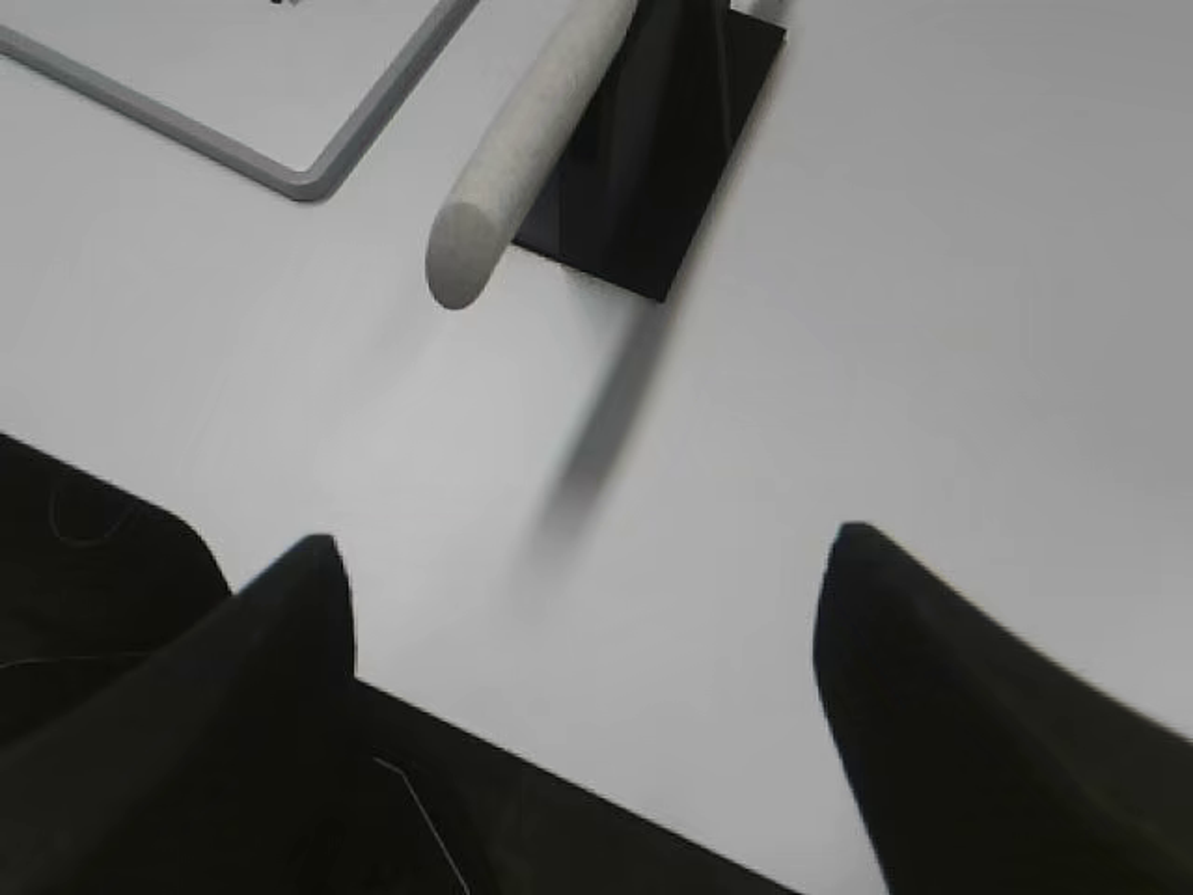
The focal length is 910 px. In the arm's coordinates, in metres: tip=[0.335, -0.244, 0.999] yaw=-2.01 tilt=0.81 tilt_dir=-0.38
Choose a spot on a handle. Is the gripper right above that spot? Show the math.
Handle: pixel (504, 178)
Where the gripper would land: (619, 713)
Offset right in the image ≈ -0.023 m
Offset up in the image ≈ 0.120 m
Image right, in the arm's axes = (cos(yaw), sin(yaw)) = (cos(-2.01), sin(-2.01)) = (-0.425, -0.905)
Image up, in the arm's axes = (-sin(yaw), cos(yaw)) = (0.905, -0.425)
Move = offset right × image right + offset up × image up = -0.023 × (-0.425, -0.905) + 0.120 × (0.905, -0.425) = (0.118, -0.030) m
Target = tip + move = (0.335, -0.244) + (0.118, -0.030) = (0.453, -0.274) m
Length of the move = √(0.118² + (-0.030)²) = 0.122 m
Lined up (within 0.02 m)? 0.122 ≥ 0.02, so no
